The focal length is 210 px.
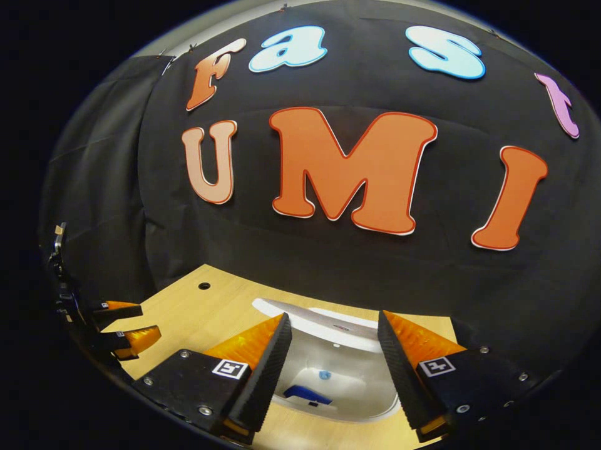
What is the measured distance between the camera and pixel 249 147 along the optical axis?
1.522 feet

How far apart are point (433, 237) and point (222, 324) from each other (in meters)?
0.68

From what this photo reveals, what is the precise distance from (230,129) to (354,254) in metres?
0.50

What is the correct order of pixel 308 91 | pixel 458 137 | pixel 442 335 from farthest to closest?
pixel 442 335
pixel 308 91
pixel 458 137

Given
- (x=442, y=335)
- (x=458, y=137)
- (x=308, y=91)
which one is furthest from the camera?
(x=442, y=335)

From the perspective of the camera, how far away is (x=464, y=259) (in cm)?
36.7

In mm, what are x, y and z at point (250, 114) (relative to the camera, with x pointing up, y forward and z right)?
(310, 420, -135)

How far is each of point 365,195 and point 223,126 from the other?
1.426 ft

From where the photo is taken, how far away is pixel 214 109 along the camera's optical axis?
1.501 ft

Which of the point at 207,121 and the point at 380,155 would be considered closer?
the point at 380,155

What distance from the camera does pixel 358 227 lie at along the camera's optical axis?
0.45 meters

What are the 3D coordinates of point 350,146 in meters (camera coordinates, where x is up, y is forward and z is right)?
(0.181, 0.366, 0.096)

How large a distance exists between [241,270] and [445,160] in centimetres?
76.5

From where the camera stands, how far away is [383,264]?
472mm

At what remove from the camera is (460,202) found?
319 mm

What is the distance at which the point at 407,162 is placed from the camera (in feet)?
1.09

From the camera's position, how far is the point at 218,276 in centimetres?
79.8

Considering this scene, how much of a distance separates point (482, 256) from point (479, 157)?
0.28 meters

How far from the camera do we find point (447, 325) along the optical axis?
46.0 cm

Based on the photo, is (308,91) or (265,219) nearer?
(308,91)

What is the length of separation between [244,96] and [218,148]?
0.18 meters

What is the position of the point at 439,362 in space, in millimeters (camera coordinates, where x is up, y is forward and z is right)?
(-69, 51, 57)

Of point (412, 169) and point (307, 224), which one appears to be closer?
point (412, 169)
